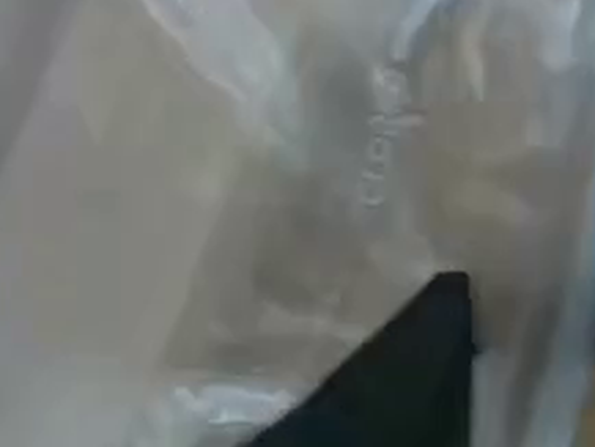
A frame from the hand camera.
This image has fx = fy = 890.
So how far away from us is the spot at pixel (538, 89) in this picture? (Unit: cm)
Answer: 8.6
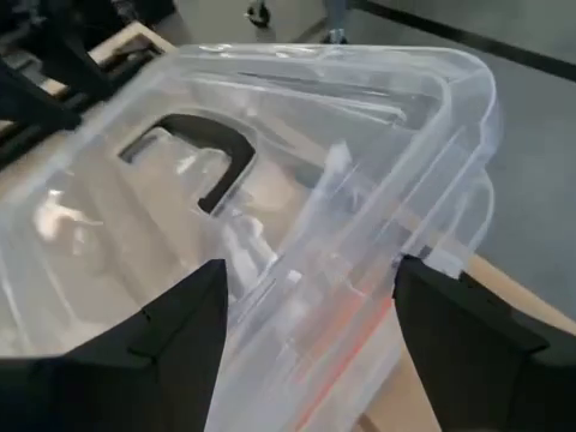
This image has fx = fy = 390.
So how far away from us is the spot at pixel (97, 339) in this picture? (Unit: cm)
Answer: 6.3
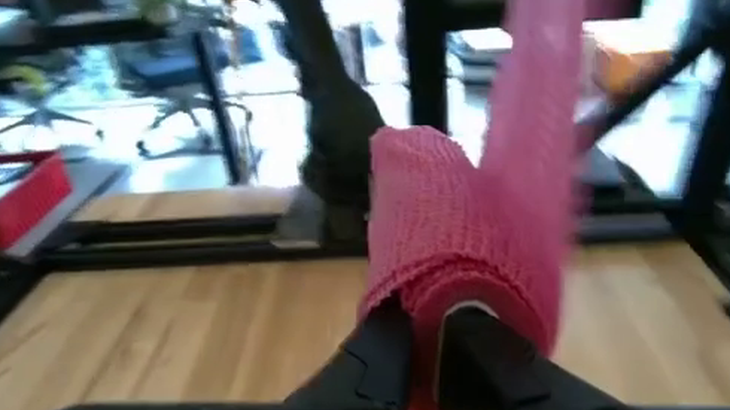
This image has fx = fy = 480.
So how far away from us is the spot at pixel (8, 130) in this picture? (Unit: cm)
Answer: 300.1
